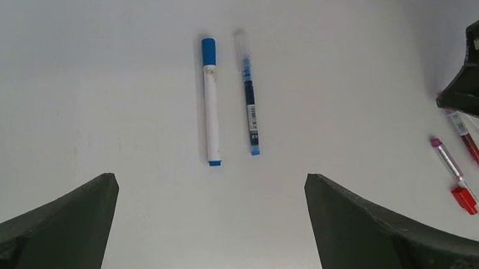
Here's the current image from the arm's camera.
To get the red cap at (463, 195) more centred, should the arm rotate the camera a bit right?
=> Yes
To set a block down between the red cap at (463, 195) and the blue cap at (208, 43) in the image, which side of the red cap at (463, 195) should it go on, left or right?
=> Left
